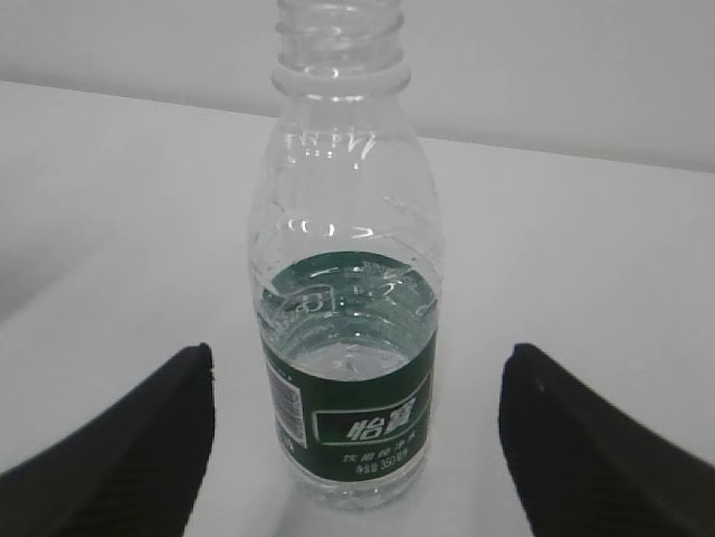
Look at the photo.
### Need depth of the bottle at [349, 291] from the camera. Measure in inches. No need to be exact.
Roughly 6 in from the viewpoint.

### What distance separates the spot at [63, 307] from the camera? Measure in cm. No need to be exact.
30 cm from the camera.

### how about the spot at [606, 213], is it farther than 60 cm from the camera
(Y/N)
N

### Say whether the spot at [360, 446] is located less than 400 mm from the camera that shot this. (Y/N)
Y

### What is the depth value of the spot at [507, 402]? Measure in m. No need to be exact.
0.11 m.

